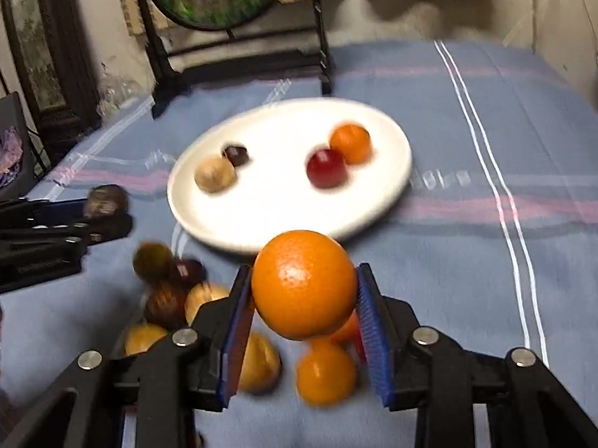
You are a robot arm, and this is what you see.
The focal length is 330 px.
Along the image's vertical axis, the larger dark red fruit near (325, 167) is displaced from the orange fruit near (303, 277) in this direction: up.
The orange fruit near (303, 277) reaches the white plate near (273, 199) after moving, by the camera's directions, 3.3 centimeters to the left, 1.7 centimeters up and 23.8 centimeters forward.
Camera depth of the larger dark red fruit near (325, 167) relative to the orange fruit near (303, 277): farther.
